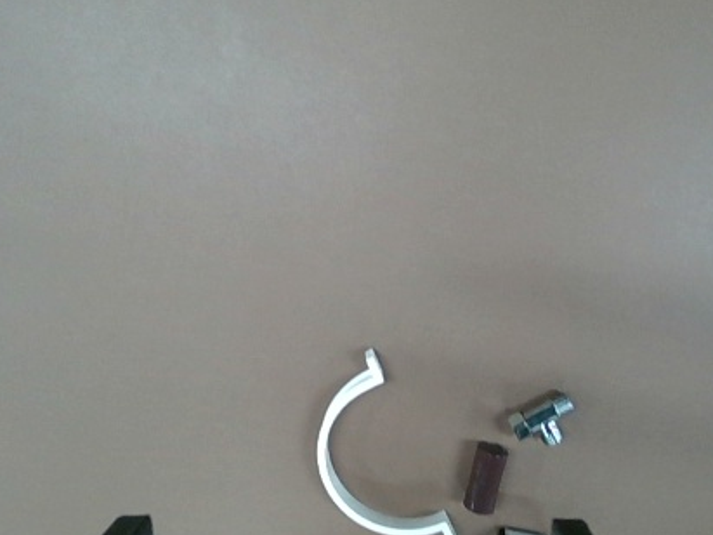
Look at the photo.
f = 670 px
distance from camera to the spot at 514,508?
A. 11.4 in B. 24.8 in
B. 24.8 in
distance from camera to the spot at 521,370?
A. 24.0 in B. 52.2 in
A. 24.0 in
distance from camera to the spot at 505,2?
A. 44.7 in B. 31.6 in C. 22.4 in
C. 22.4 in
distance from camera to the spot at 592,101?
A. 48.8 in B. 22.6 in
B. 22.6 in
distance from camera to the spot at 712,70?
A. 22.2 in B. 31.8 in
A. 22.2 in
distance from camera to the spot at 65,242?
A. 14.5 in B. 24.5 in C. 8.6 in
B. 24.5 in
